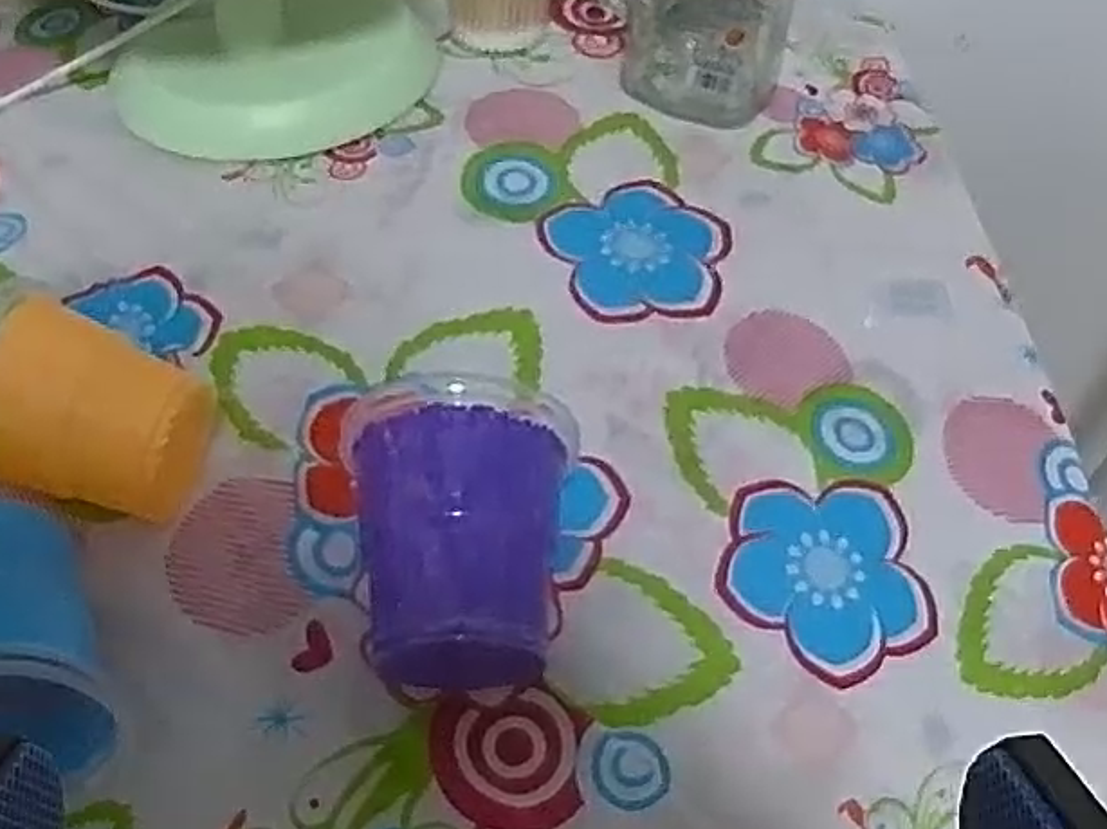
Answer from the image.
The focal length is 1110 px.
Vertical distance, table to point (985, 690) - 0.0 centimetres.
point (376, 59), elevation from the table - 2.0 centimetres.
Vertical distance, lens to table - 32.5 centimetres.
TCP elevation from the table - 20.2 centimetres.
